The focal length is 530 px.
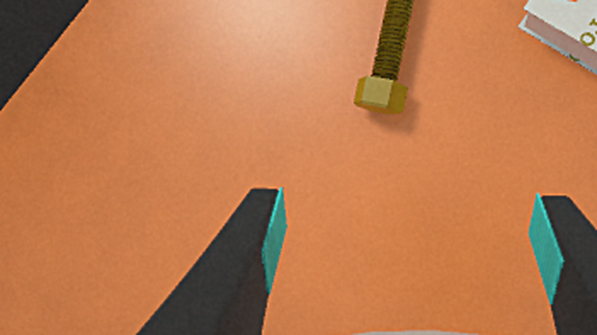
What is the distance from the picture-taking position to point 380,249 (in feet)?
0.73

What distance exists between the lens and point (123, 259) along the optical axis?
257 millimetres

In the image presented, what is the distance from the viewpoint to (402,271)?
0.22m

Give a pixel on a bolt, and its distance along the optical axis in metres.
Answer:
(390, 50), 0.213 metres

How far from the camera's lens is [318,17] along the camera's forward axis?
0.24 meters

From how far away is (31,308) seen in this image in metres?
0.27

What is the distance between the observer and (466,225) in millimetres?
211
